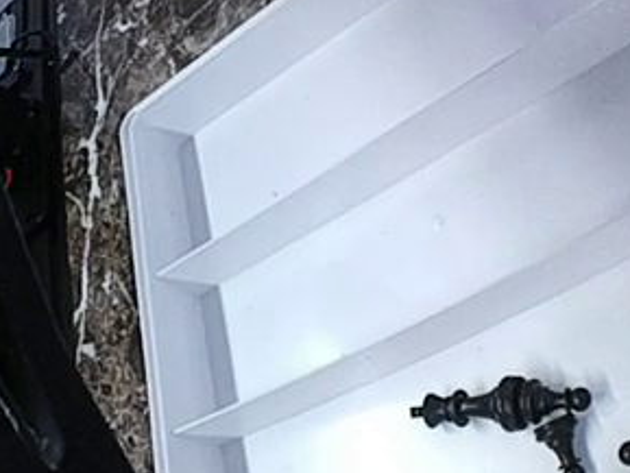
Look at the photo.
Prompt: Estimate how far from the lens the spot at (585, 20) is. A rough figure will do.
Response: 27 cm.

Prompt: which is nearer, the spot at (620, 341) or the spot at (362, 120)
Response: The spot at (620, 341).

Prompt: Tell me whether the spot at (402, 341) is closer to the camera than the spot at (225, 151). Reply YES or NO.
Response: YES.

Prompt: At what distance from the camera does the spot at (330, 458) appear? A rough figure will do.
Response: 30 cm.

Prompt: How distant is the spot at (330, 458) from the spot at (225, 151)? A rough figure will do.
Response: 18 cm.

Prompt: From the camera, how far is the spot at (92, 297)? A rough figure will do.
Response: 43 cm.

